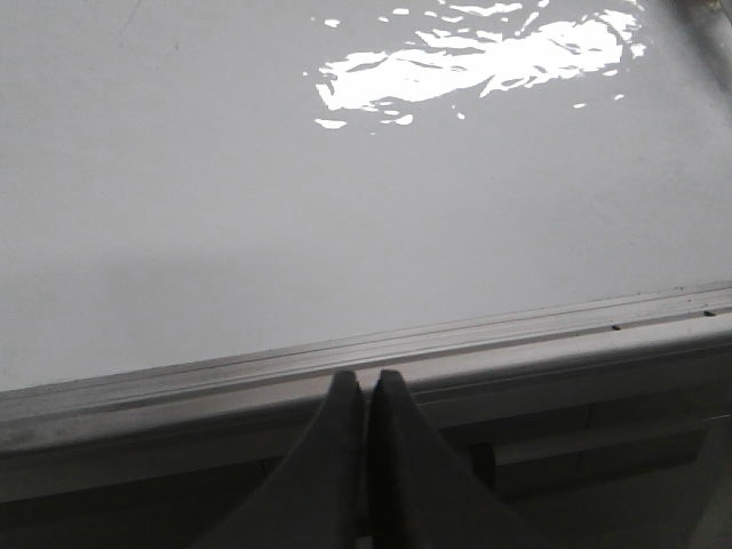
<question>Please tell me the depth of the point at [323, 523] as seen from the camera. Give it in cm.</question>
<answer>Close to 6.5 cm.</answer>
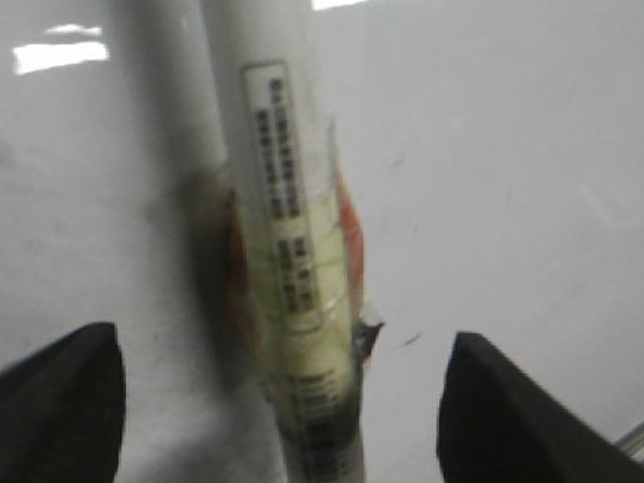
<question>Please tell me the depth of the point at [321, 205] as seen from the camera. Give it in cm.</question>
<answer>Close to 9.4 cm.</answer>
